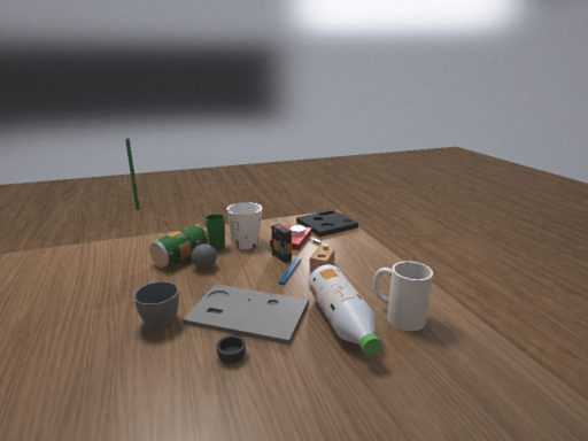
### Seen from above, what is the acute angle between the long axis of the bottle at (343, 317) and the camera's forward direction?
16°

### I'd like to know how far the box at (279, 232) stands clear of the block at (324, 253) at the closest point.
2 inches

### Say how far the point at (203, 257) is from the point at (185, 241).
3 inches

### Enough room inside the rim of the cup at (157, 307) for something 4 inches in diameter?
no

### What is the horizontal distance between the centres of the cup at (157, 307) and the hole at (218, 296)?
4 inches

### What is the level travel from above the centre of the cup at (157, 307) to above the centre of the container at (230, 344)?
6 inches

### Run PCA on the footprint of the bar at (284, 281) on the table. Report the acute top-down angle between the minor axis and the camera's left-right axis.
18°

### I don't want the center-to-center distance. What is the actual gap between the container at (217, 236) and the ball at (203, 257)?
2 inches

